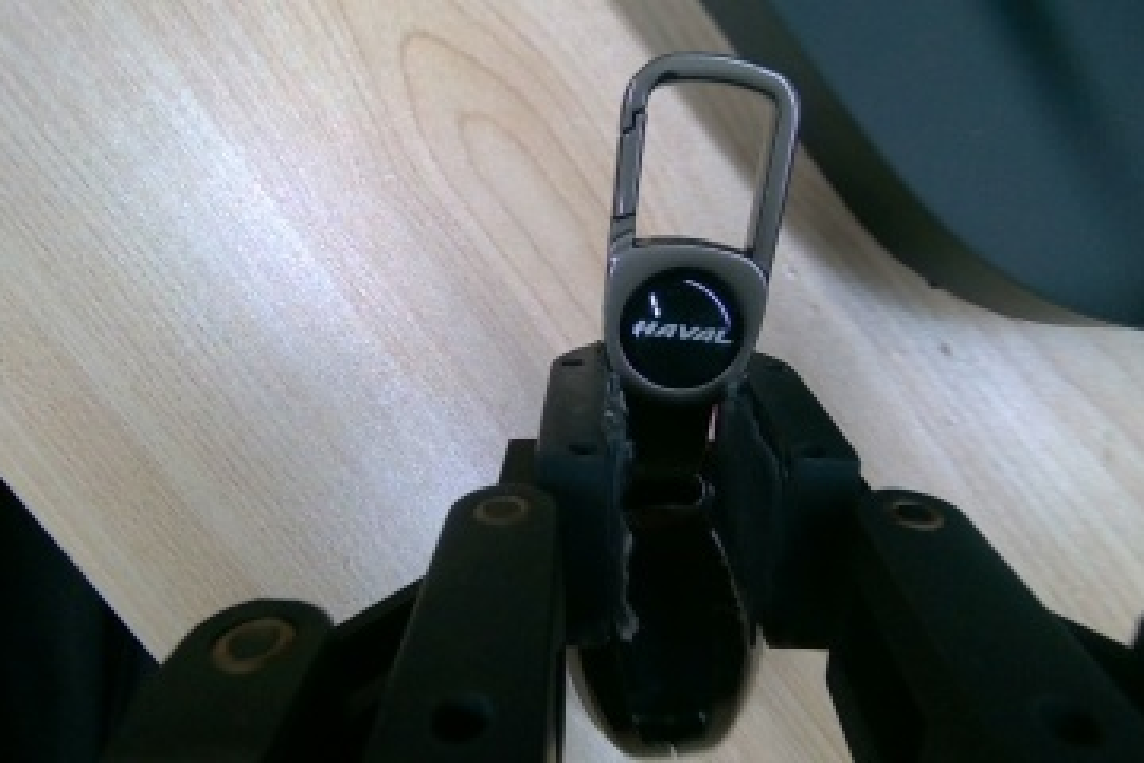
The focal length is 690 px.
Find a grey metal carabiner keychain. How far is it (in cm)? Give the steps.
Location: (687, 284)
Endpoints: (683, 400), (715, 55)
Size in pixels = sqrt((715 - 683)**2 + (400 - 55)**2) = 346 px
Actual size ~ 4.1 cm
Distance from the camera = focal length * actual size / size in pixels = 690 * 4.1 / 346 = 8.2 cm
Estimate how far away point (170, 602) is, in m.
0.16
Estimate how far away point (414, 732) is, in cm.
4.7
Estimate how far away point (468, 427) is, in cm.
16.0
